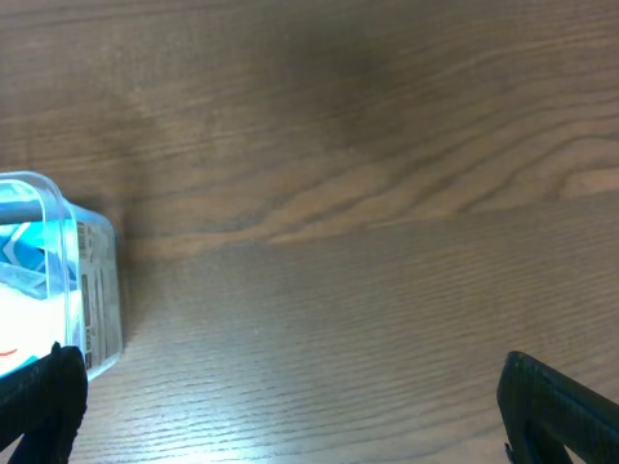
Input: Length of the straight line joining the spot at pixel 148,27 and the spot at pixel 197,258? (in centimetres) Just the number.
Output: 18.4
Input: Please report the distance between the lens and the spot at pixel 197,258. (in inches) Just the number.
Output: 12.0
